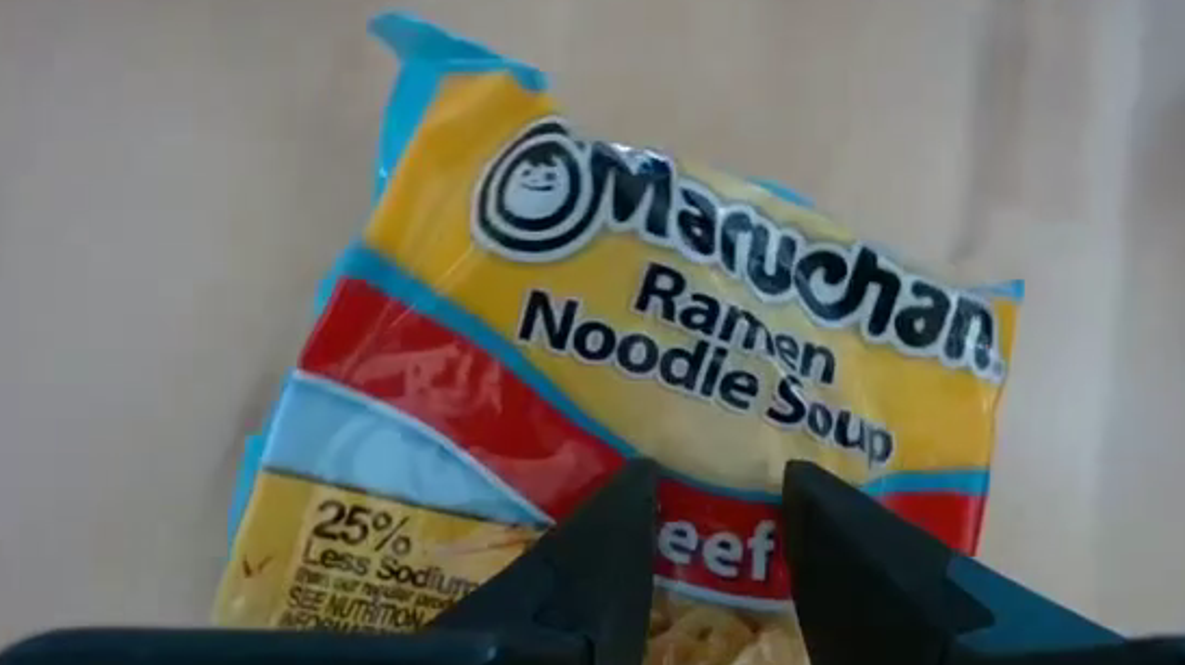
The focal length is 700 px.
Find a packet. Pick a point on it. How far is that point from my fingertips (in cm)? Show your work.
Where the fingertips would meet: at (714, 487), depth ≈ 11.0 cm
Packet: at (603, 306), depth ≈ 9.9 cm
Forward = object depth - fingertip depth = 9.9 - 11.0 = -1.1 cm
Right of the fingertips ≈ -1.7 cm
Down from the fingertips ≈ -2.7 cm
Distance = sqrt(forward^2 + right^2 + down^2) = sqrt((-1.1)^2 + (-1.7)^2 + (-2.7)^2) = 3.4 cm
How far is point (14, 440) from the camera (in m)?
0.120
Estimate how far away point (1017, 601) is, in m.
0.063
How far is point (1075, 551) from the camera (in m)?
0.173
